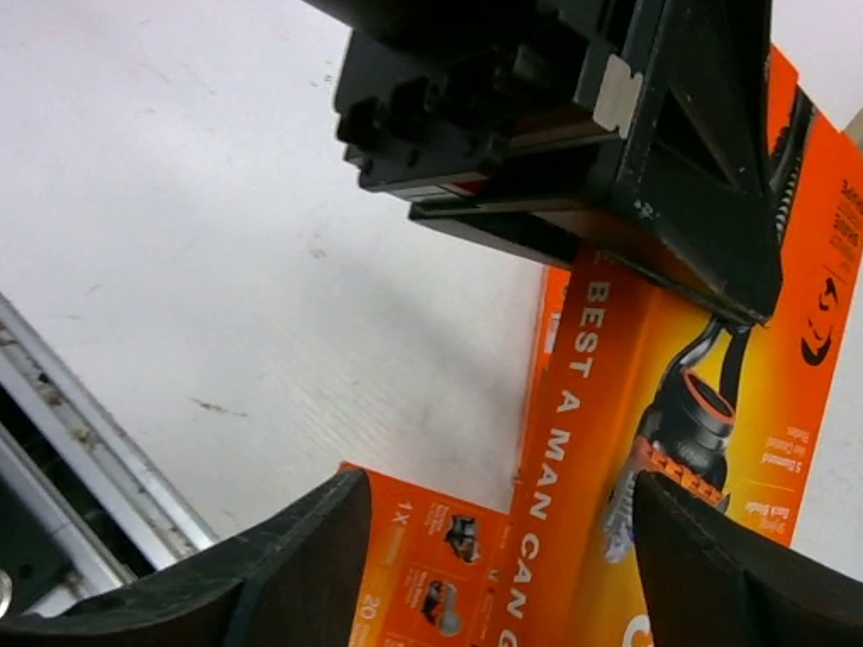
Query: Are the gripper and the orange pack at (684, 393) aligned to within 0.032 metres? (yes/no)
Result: No.
